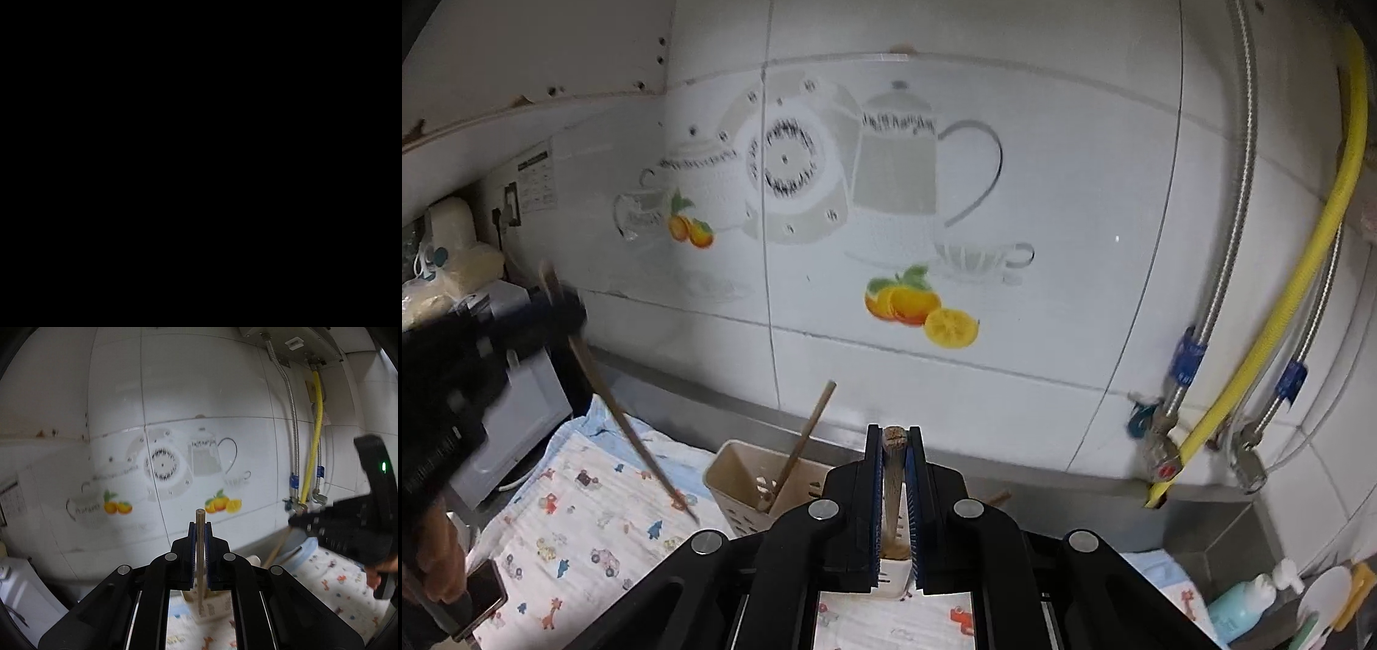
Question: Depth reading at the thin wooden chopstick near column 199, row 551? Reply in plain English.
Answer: Its depth is about 117 mm.

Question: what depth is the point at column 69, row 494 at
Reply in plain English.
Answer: 247 mm or so.

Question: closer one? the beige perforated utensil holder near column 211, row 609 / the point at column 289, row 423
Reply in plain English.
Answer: Going with the beige perforated utensil holder near column 211, row 609.

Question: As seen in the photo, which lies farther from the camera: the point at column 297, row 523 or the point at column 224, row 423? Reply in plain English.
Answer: The point at column 224, row 423 is further.

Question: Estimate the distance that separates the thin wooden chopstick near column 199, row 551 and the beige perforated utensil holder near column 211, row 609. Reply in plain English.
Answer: The distance is about 263 mm.

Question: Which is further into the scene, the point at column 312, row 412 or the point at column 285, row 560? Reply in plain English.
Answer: The point at column 285, row 560 is the farther one.

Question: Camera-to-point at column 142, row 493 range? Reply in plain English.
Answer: Approximately 303 mm.

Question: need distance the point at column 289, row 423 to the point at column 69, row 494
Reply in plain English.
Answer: Looks like 608 mm.

